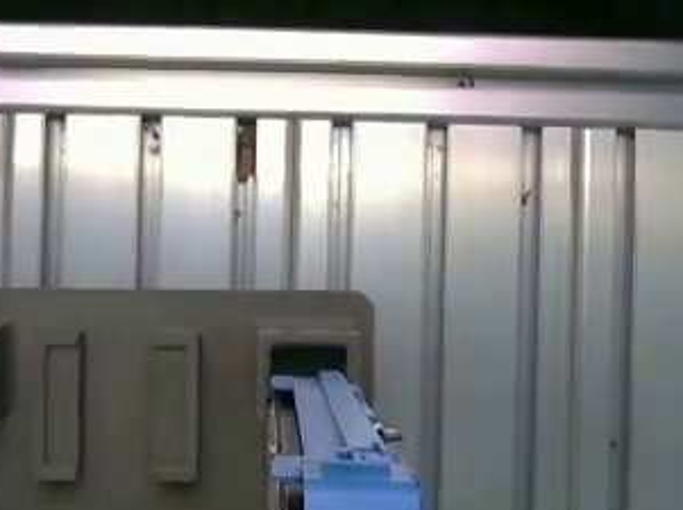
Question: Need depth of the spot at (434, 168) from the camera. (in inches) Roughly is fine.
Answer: 15

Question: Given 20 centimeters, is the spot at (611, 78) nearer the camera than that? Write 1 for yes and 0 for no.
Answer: 0

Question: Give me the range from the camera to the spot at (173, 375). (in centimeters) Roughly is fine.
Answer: 35

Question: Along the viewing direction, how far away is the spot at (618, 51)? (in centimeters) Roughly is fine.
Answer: 38

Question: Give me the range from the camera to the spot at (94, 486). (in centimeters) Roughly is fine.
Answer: 36

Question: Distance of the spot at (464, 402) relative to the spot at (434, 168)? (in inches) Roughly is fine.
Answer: 4

